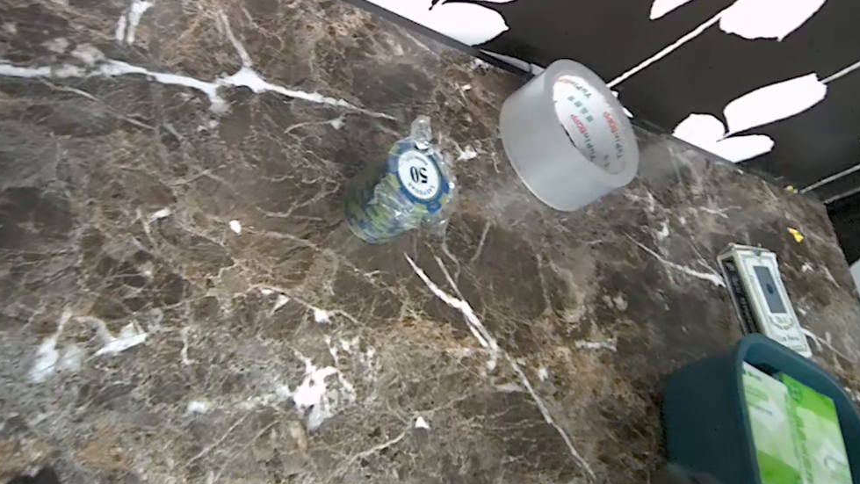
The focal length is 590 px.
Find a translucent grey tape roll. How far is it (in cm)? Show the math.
Location: (552, 140)
Edge pixels: (533, 78), (602, 196)
Size in the image = √((602 - 533)² + (196 - 78)²) = 137 px
Physical size ≈ 9.3 cm
Depth = focal length × physical size / size in the image = 590 × 9.3 / 137 = 40.1 cm
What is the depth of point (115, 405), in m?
0.237
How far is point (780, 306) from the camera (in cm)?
52.9
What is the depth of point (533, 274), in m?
0.402
